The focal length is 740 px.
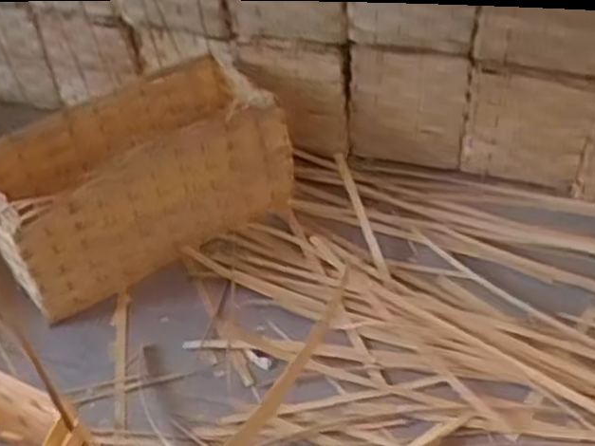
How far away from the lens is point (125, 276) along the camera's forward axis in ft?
3.704

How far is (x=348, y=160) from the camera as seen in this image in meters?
1.316

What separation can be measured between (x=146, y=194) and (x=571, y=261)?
62.9 centimetres

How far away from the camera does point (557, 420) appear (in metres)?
0.906

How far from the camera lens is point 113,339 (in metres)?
1.093

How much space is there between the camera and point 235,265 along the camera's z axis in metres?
1.133

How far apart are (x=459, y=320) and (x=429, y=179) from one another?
309mm

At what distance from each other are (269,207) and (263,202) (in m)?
0.012

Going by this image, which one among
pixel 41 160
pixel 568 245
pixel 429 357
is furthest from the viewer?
pixel 41 160

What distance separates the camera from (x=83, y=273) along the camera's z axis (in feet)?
3.538

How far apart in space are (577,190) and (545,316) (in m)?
0.224

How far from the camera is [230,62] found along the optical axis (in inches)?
52.77

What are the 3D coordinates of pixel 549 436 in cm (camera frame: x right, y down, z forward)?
(30.3, 25.6, 88.6)

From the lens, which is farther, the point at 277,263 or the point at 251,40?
the point at 251,40

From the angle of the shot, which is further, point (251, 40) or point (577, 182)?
point (251, 40)

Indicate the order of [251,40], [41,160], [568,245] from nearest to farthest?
[568,245]
[41,160]
[251,40]

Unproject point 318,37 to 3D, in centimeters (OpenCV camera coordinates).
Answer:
(3.7, -33.0, 131.3)

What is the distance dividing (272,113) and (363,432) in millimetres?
569

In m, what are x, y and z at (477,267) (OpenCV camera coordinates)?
(0.271, 0.066, 1.109)

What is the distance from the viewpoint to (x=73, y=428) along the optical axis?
444mm

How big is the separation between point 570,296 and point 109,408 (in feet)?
2.132

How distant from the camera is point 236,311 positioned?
42.38 inches

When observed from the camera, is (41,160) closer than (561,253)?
No
